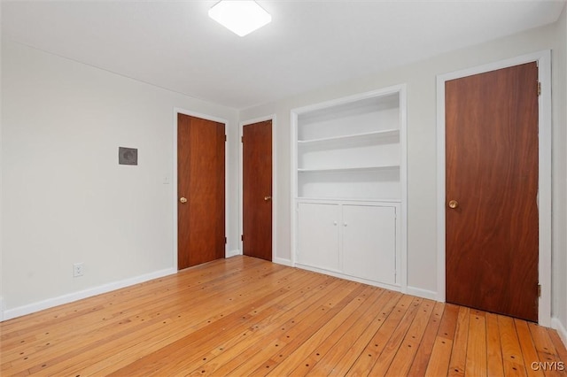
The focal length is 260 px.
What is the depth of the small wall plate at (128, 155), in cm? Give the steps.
Endpoints: (118, 156), (138, 156)
Physical span ≈ 22.8 cm
Span in the image = 138 − 118 = 20 px
Distance from the camera = focal length × physical span / span in the image = 260 × 22.8 / 20 = 296.4 cm
